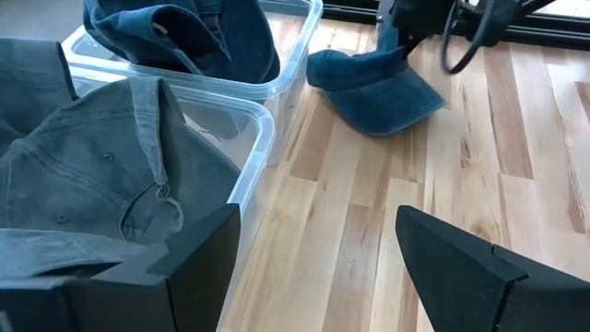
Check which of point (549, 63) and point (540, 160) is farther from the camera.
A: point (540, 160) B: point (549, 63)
B
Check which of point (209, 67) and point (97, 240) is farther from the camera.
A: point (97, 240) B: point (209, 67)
B
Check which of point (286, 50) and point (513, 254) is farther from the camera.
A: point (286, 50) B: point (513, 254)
A
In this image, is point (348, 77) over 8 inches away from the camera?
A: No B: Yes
B
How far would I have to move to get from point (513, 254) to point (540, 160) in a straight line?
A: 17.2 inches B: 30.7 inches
A
